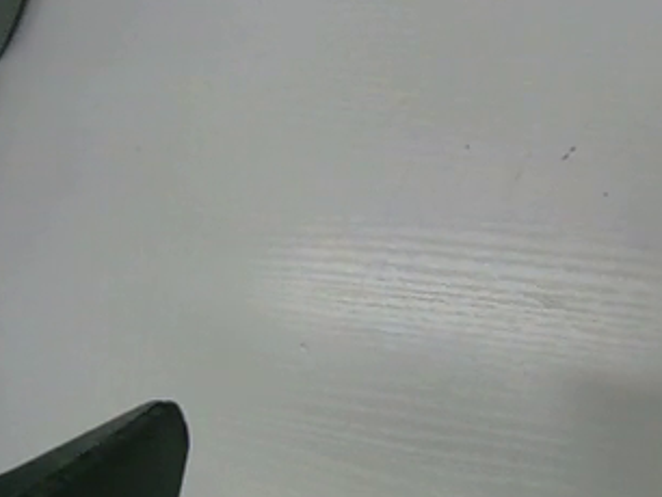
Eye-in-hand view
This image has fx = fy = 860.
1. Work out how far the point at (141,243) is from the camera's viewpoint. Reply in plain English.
The distance from the camera to the point at (141,243) is 36.8 centimetres.
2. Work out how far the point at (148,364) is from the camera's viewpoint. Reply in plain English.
Looking through the camera, the point at (148,364) is about 36.2 centimetres away.
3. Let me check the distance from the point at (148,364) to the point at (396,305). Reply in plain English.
The distance of the point at (148,364) from the point at (396,305) is about 11.4 centimetres.
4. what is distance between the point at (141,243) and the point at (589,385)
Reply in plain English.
From the point at (141,243) to the point at (589,385) it is 19.4 centimetres.
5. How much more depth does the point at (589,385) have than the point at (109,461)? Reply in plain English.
In this image, the point at (589,385) is behind the point at (109,461) by roughly 15.0 centimetres.
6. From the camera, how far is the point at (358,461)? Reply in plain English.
Judging by eye, the point at (358,461) is 31.1 centimetres from the camera.
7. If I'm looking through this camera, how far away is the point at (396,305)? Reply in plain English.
The distance between the lens and the point at (396,305) is 30.9 centimetres.
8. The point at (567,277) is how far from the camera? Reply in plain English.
The estimated depth of the point at (567,277) from the camera is 27.8 centimetres.
